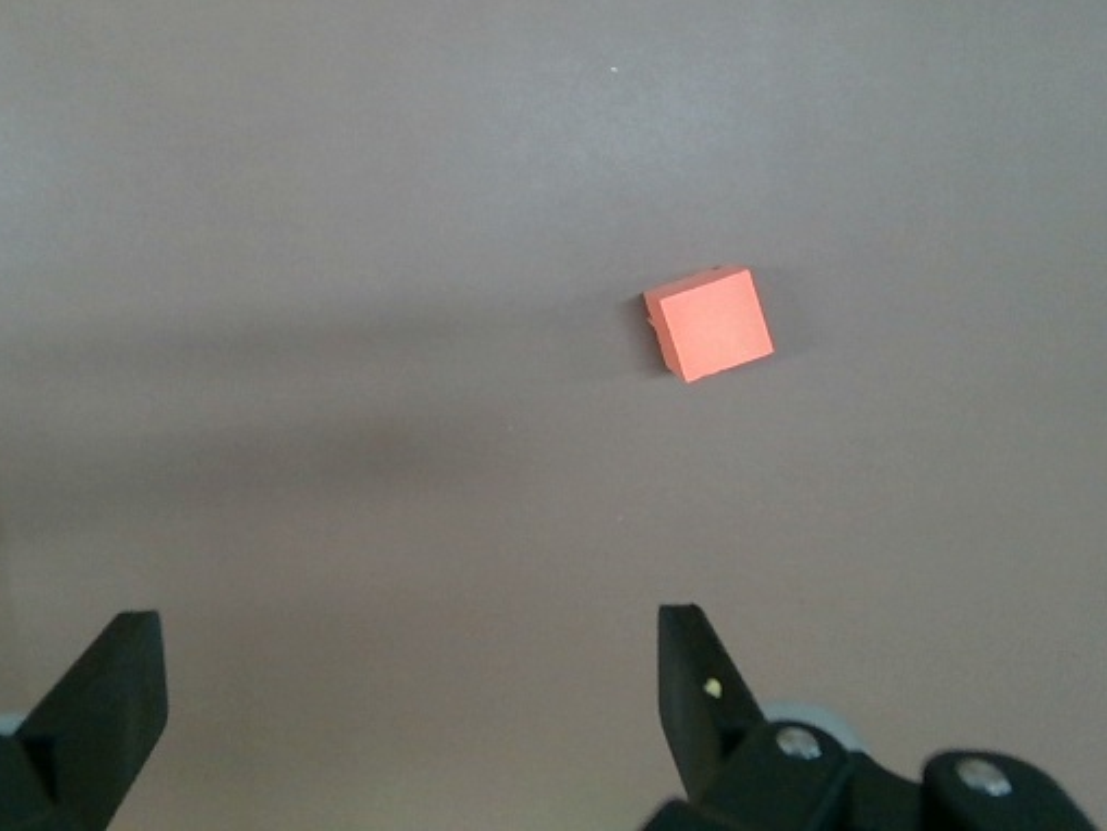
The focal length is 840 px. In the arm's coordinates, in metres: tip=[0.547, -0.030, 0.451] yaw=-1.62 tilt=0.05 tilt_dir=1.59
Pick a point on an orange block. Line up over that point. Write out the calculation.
Orange block: pixel (707, 314)
Spot straight below the gripper: (480, 318)
Gap right in the picture: about 0.152 m
Gap up in the picture: about 0.008 m
Picture right, in the arm's axes = (cos(yaw), sin(yaw)) = (cos(-1.62), sin(-1.62)) = (-0.049, -0.999)
Picture up, in the arm's axes = (-sin(yaw), cos(yaw)) = (0.999, -0.049)
Move = gap right * picture right + gap up * picture up = 0.152 * (-0.049, -0.999) + 0.008 * (0.999, -0.049) = (0.001, -0.152) m
New position = tip + move = (0.547, -0.030) + (0.001, -0.152) = (0.548, -0.182) m
Length of the move = sqrt(0.001^2 + (-0.152)^2) = 0.152 m
Lined up before moving (within 0.02 m)? 0.152 >= 0.02, so no
